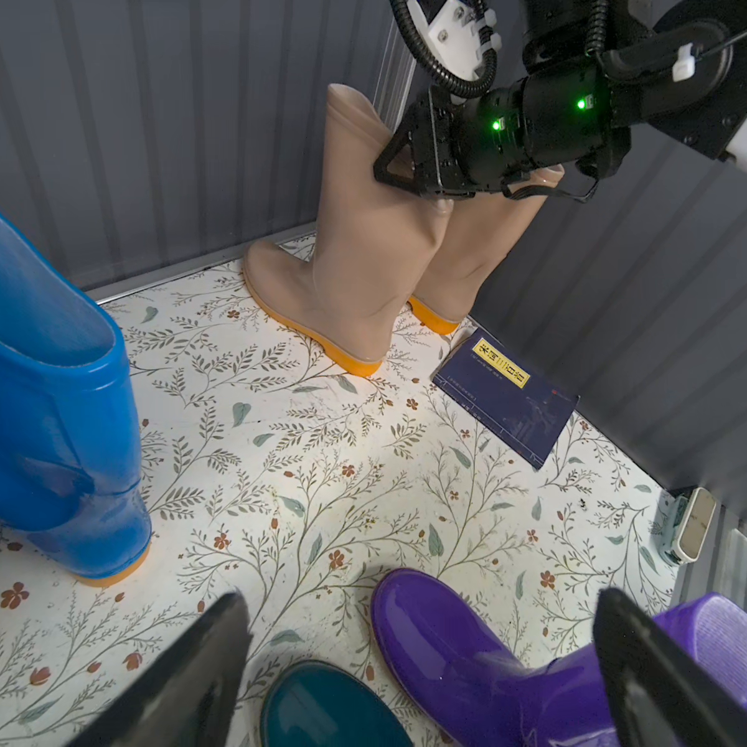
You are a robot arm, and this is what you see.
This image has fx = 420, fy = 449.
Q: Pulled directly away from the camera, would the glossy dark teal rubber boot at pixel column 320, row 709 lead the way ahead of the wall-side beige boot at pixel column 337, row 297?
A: no
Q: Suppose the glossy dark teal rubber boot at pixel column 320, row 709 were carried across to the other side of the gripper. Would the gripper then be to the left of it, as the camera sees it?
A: yes
